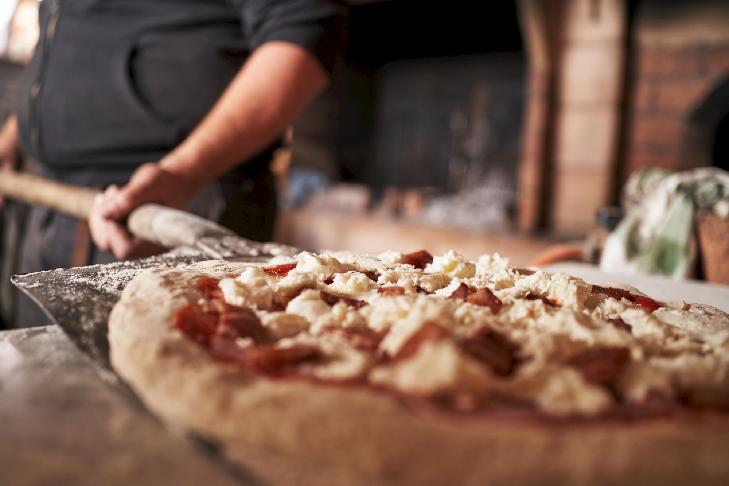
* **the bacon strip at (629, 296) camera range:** 0.383 metres
